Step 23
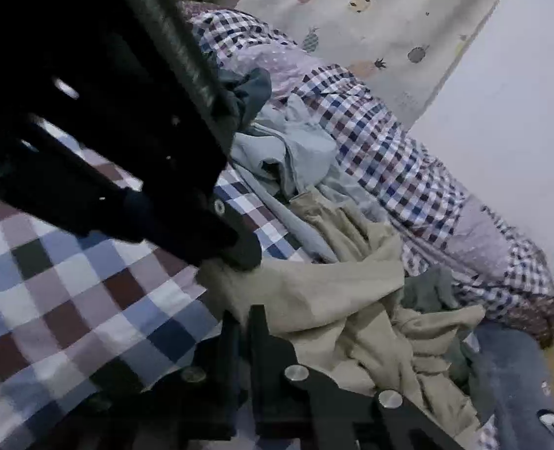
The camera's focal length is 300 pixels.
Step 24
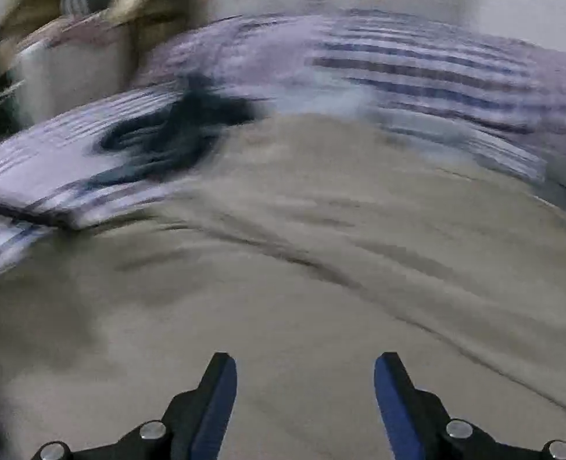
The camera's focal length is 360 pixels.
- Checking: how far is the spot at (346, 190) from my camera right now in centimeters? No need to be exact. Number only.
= 39
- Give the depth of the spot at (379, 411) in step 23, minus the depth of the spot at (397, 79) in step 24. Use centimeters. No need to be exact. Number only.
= -70
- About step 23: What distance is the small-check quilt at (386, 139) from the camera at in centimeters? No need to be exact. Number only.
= 85
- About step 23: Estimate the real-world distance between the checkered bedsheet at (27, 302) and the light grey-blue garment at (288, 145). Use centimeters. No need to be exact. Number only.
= 40
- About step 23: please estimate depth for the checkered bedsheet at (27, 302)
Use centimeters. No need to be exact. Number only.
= 13
